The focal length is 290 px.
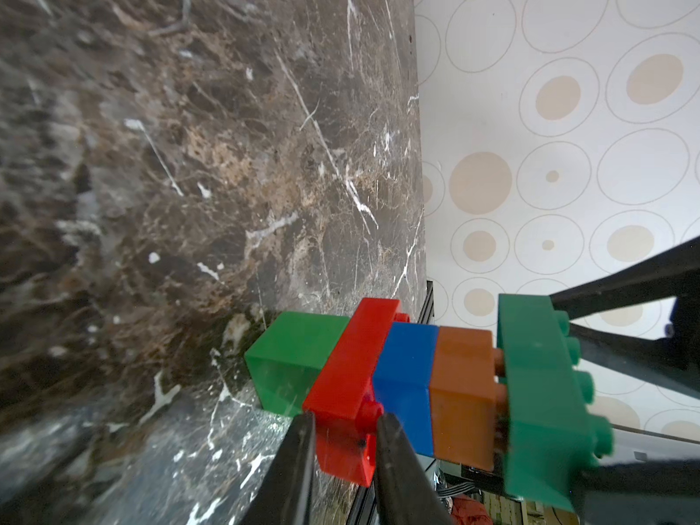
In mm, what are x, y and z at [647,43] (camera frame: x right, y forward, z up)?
(417, 422, 288)

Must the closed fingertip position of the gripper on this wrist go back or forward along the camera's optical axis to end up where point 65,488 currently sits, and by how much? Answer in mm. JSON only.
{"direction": "back", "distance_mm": 25}

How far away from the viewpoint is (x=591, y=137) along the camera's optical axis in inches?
18.80

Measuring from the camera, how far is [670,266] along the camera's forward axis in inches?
4.51

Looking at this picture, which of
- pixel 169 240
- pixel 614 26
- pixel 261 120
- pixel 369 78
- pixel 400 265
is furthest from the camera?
pixel 614 26

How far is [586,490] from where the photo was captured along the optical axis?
7.7cm

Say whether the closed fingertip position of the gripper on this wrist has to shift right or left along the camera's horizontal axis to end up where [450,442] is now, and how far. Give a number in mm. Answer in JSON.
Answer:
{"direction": "right", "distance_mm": 36}

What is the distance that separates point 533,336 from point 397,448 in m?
0.066

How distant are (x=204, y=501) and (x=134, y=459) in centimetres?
3.8

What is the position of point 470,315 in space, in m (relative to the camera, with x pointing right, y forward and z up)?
(0.257, 0.638, -0.107)

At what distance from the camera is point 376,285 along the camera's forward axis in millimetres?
291

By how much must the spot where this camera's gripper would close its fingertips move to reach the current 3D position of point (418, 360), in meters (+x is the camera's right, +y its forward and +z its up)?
(0.027, 0.011, 0.018)

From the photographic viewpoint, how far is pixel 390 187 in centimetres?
33.7

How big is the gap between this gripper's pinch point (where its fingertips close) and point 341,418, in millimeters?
5

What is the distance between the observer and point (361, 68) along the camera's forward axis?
0.250m

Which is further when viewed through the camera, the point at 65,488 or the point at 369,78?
the point at 369,78

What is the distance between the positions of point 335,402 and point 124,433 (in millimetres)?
61

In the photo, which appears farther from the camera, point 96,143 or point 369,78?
point 369,78

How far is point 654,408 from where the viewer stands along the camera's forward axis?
567 millimetres

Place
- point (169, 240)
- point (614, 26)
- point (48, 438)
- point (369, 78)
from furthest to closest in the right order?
point (614, 26), point (369, 78), point (169, 240), point (48, 438)

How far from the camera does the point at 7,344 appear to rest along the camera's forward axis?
0.200 ft

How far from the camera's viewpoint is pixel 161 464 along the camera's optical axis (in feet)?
0.302

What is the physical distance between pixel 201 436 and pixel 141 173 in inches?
3.44

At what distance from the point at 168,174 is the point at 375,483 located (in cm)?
10.7

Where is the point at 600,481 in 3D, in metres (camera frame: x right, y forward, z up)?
(0.064, 0.077, -0.052)

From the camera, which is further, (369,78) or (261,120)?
(369,78)

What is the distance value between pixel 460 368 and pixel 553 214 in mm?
546
